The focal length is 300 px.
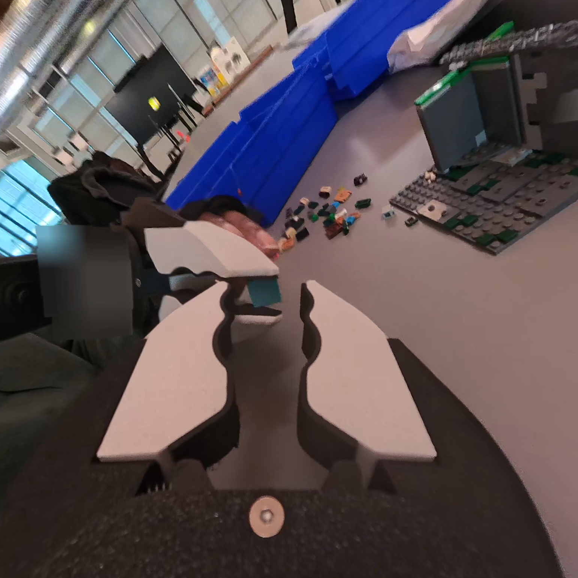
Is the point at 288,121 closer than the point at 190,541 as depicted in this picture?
No

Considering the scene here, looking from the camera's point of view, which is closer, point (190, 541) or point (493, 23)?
point (190, 541)

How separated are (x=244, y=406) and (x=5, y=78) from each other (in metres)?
6.331

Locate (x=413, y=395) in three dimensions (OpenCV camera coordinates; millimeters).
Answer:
(30, 27, 77)

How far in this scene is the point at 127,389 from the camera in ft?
0.236

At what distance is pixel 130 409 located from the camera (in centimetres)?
6.7

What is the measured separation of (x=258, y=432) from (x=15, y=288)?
0.181 metres

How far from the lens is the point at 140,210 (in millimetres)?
175

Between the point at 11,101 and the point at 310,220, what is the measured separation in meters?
6.474

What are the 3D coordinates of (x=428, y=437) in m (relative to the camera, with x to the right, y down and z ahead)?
(0.030, 0.033, 0.067)

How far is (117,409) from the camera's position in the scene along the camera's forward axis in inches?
2.64

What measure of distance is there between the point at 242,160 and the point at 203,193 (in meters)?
0.211

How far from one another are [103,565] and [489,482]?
68 millimetres

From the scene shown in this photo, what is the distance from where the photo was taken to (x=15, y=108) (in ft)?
15.428

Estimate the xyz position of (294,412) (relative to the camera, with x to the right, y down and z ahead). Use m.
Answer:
(0.002, 0.091, 0.216)

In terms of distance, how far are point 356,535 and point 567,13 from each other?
20.27 inches

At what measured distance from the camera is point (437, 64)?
1.502 ft

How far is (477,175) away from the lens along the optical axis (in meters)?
0.259

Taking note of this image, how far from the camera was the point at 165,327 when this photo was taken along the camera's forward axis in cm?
9.5

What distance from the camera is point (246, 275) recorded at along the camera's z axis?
13.6 centimetres
